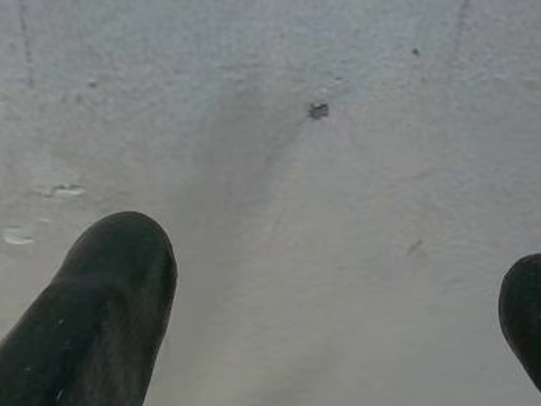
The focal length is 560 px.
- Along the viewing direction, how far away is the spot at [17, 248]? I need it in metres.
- 0.230m
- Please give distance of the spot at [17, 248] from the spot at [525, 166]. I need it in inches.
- 8.0in
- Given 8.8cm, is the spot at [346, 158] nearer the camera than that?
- no
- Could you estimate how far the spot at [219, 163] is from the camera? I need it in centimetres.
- 21.2cm
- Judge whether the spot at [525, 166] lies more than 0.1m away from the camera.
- yes
